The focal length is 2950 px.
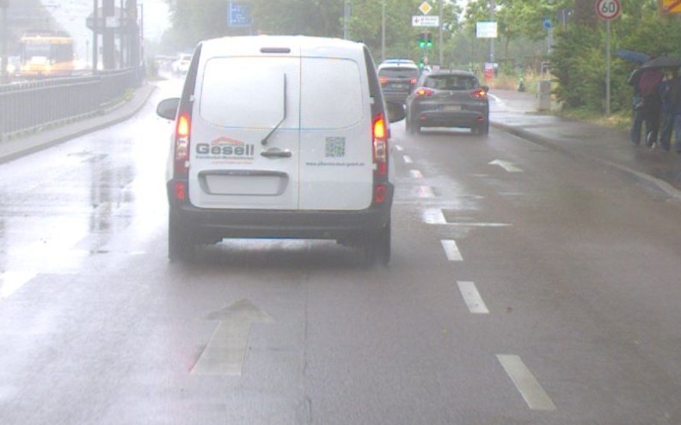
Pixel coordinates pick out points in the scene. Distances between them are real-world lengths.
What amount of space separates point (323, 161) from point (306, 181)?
19cm

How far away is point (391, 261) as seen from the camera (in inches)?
874

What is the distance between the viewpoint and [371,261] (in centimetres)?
2241

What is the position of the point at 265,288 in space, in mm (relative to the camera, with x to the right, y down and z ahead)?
(-558, 558, 21795)

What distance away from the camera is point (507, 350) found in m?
16.1

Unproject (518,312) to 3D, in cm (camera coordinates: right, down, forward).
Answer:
(112, 63, 1860)

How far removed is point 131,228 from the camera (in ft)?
71.5

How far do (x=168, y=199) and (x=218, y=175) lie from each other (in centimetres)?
41

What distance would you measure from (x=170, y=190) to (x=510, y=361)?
6.88 metres

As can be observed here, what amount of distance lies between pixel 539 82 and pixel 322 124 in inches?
1932

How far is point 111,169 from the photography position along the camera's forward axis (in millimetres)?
21755

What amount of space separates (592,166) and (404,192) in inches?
1407

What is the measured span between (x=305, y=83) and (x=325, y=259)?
130cm

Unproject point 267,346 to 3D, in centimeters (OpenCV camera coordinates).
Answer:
(-54, 98, 2187)

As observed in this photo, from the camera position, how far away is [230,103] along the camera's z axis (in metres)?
21.9

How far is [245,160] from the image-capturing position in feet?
71.7

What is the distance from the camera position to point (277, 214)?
21791 mm

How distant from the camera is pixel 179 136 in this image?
71.7 ft
